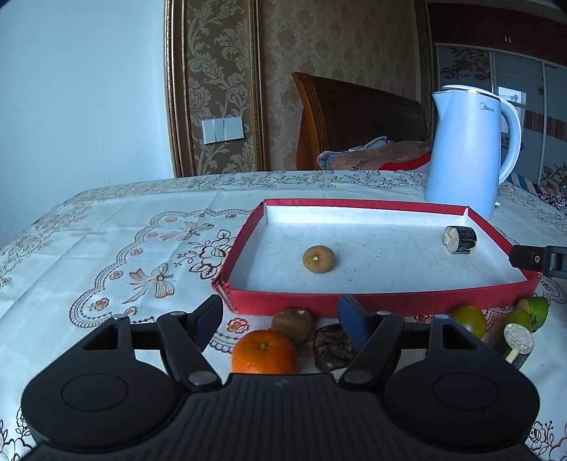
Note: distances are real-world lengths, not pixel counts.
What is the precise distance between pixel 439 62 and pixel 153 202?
154.03 inches

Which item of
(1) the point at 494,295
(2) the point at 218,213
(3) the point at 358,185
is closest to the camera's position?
(1) the point at 494,295

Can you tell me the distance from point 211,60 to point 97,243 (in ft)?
2.642

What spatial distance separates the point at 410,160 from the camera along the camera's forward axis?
131.6 centimetres

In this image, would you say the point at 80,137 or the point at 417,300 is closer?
the point at 417,300

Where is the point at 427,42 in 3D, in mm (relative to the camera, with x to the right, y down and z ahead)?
(1699, -2237, 2100)

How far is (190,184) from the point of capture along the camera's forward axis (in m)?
0.594

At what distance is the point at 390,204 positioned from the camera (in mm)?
351

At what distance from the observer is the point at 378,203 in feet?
1.157

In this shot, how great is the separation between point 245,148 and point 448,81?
3.321 metres

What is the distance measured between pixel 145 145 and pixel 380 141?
4.358 ft

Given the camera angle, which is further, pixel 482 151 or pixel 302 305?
pixel 482 151

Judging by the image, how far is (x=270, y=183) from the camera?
0.557 metres

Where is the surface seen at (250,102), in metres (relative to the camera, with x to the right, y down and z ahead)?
(-0.124, -0.542, 0.983)

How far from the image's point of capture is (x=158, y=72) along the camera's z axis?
709mm

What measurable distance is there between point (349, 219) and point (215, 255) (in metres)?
0.187

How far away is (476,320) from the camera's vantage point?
0.509 ft

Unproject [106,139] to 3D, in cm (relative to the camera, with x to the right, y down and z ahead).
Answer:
(-60.1, -33.1, 73.0)

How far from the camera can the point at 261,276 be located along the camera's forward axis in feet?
0.874

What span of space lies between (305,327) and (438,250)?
0.708 ft

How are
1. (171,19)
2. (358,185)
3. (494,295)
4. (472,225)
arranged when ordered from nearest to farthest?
(494,295) < (472,225) < (358,185) < (171,19)

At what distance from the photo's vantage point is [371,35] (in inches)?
57.28

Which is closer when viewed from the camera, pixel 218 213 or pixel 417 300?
pixel 417 300
